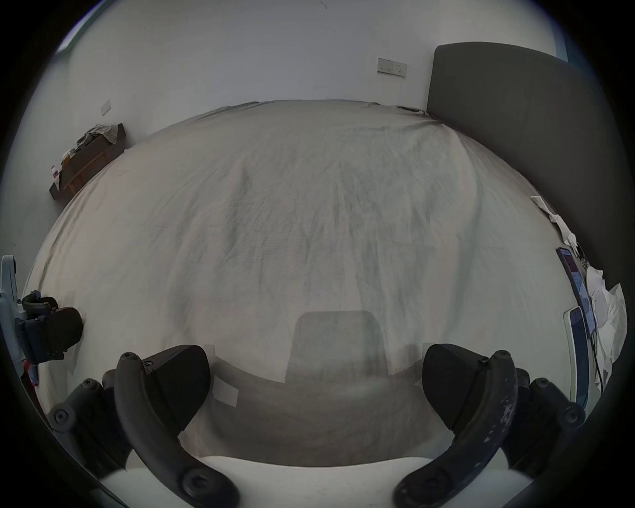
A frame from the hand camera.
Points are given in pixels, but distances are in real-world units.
The Euclidean distance from point 178,191 to point 407,375 measures 10.4 inches.
Seen from the camera, point 407,375 lies at a depth of 2.5 inches.
Looking through the camera, point 183,231 is about 5.2 inches away.
The camera depth at point 200,128 is 18.0 inches.
Looking through the camera, point 178,191 is about 6.9 inches away.
The segment joining point 166,293 and point 200,128 has a length of 25.3 inches.
